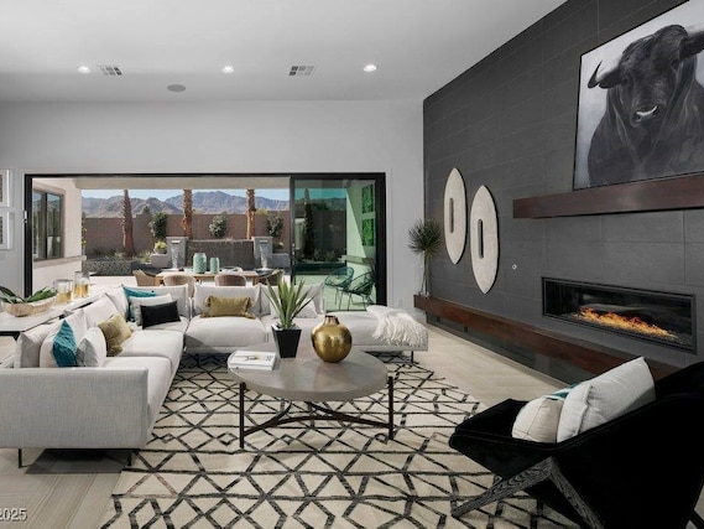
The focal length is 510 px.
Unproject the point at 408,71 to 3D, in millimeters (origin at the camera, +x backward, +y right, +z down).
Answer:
(-6115, 677, -2294)

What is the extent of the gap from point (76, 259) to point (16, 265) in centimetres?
301

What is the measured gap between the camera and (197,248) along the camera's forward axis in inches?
568

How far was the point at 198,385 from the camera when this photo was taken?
4337mm

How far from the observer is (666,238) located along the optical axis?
10.9ft

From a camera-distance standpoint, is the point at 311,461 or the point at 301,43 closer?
the point at 311,461

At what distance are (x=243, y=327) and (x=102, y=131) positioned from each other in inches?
165

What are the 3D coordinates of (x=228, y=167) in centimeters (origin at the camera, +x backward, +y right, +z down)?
(-733, -176, -137)

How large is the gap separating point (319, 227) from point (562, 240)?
12.6 feet

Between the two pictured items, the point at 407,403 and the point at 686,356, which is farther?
the point at 407,403

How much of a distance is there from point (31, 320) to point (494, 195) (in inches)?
171

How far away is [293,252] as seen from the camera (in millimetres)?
7507

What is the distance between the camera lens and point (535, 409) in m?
2.12

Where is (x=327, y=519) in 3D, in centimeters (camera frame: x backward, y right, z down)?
(-227, -11, 112)

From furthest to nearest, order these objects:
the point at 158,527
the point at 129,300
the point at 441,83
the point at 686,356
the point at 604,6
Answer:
1. the point at 441,83
2. the point at 129,300
3. the point at 604,6
4. the point at 686,356
5. the point at 158,527

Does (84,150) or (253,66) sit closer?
(253,66)

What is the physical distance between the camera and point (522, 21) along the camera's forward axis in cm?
473

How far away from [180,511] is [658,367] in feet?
9.59

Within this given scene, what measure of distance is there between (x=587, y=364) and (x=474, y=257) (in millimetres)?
2267

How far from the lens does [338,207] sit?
7524mm

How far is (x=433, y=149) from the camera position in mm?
7160

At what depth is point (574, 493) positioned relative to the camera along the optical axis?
1853 millimetres

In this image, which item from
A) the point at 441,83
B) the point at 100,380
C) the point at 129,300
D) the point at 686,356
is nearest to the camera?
the point at 100,380
